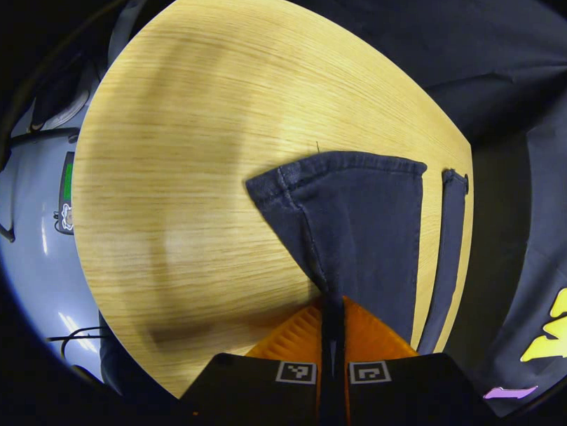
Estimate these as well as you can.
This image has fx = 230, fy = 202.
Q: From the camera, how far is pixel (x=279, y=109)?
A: 11.0 cm.
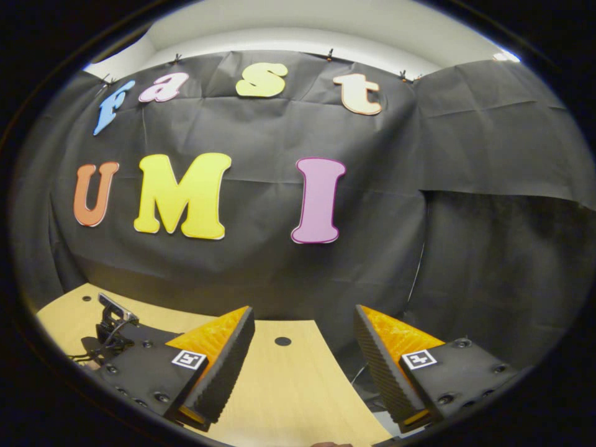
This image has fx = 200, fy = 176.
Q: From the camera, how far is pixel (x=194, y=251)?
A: 76.4 cm.
